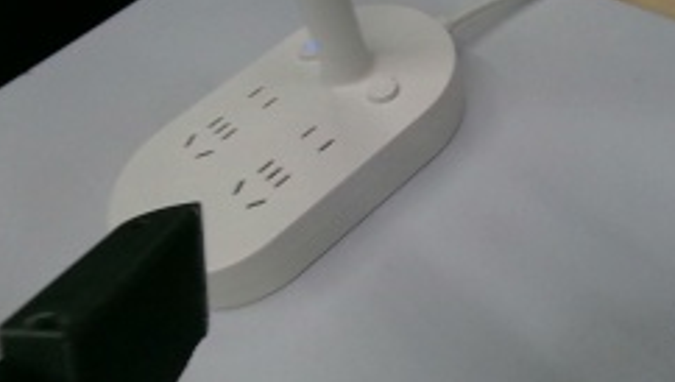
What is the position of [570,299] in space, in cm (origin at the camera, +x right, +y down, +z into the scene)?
(8.5, 4.0, 21.6)

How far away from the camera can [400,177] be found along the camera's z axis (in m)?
0.266

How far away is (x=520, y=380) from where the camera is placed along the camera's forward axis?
20.4 centimetres

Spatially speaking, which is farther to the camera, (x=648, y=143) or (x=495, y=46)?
(x=495, y=46)

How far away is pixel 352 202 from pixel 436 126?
0.051m

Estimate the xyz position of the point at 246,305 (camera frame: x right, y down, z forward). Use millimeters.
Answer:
(-37, 48, 259)

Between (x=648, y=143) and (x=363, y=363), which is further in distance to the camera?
(x=648, y=143)

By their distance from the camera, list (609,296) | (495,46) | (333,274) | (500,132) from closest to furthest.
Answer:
(609,296) < (333,274) < (500,132) < (495,46)

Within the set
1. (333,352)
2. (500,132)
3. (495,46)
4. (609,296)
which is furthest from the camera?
(495,46)

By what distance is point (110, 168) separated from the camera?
13.44 inches

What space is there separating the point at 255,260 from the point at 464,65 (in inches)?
6.03

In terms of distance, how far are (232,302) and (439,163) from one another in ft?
0.358

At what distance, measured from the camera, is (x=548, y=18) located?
12.41 inches

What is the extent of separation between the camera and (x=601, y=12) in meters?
0.307

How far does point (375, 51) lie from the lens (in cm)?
28.9

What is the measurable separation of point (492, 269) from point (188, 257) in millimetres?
165

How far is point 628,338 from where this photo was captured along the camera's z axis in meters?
0.201

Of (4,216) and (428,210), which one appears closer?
(428,210)

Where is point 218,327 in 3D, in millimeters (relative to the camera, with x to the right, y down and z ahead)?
(-49, 57, 256)

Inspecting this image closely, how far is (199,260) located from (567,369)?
0.153 metres

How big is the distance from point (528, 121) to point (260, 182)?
0.124 meters

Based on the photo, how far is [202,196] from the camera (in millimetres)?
263

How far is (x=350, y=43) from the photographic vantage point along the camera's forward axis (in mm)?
267
